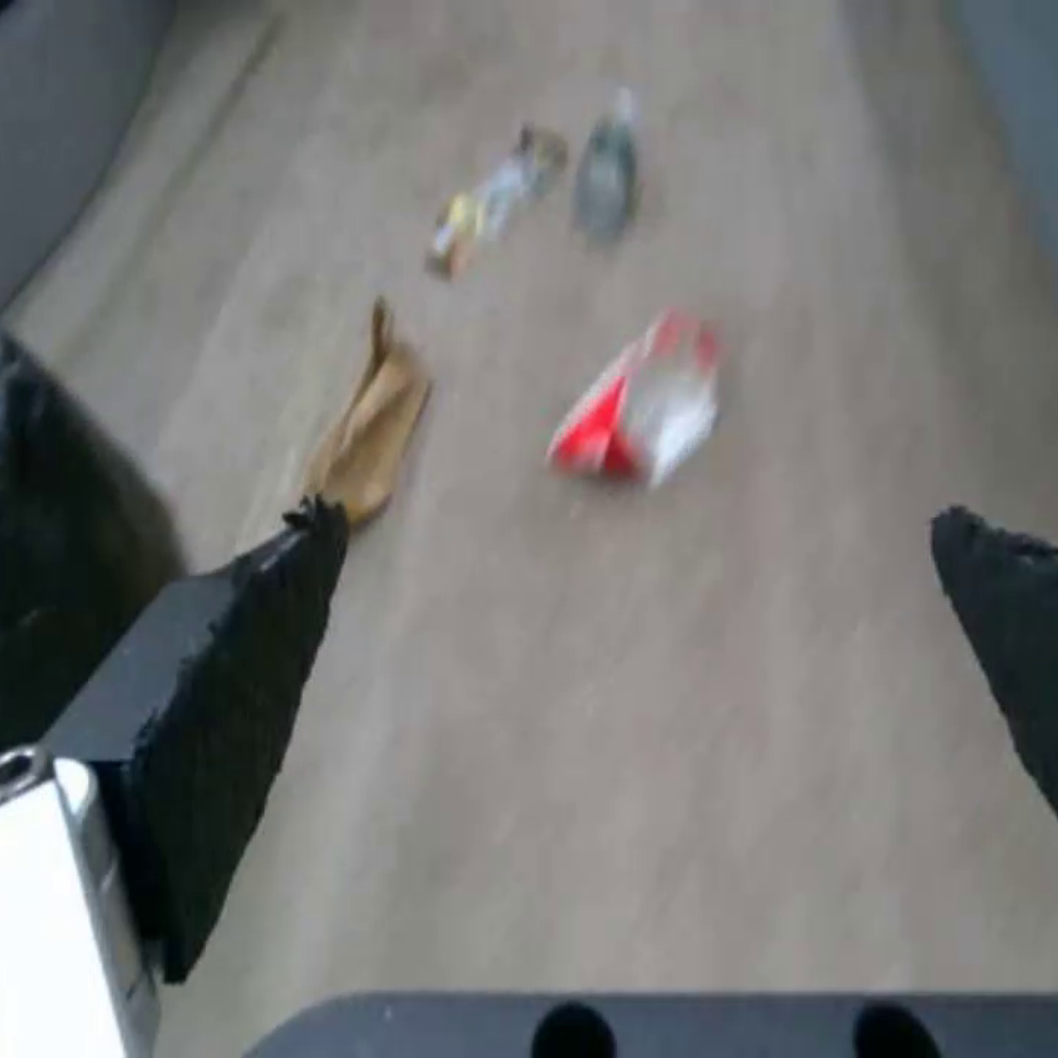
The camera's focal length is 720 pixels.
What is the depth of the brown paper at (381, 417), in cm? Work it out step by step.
True size ≈ 6.1 cm
Edge pixels: (348, 404), (412, 430)
Size in the image = sqrt((412 - 348)^2 + (430 - 404)^2) = 69 px
Distance = focal length * true size / size in the image = 720 * 6.1 / 69 = 63.7 cm
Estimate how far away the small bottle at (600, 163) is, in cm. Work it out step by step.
True size ≈ 6.3 cm
Edge pixels: (581, 161), (636, 167)
Size in the image = sqrt((636 - 581)^2 + (167 - 161)^2) = 55 px
Distance = focal length * true size / size in the image = 720 * 6.3 / 55 = 82.5 cm
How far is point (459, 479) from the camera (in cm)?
64.8
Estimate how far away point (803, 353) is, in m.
0.651
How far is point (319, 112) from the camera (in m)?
1.093
